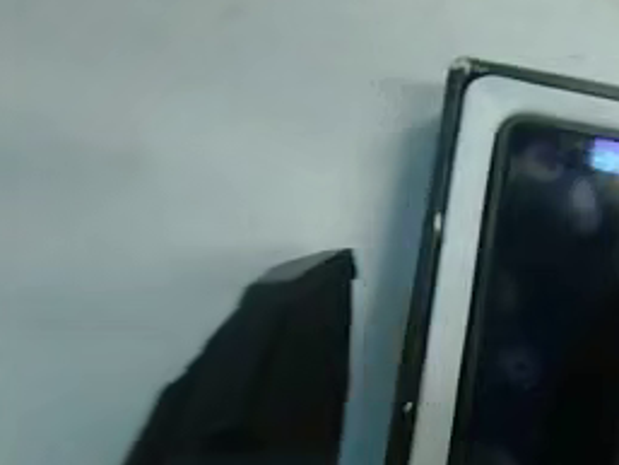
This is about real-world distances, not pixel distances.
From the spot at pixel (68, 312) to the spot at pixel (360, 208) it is 0.055 metres.
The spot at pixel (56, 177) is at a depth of 0.149 metres.
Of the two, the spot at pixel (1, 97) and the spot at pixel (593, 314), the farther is the spot at pixel (1, 97).
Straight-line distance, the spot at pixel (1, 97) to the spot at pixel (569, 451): 0.122 metres.
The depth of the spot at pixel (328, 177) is 0.146 metres.
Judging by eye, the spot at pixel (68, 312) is 0.142 metres from the camera.
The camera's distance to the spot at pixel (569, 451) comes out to 0.106 metres.
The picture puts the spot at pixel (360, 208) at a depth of 0.143 metres.
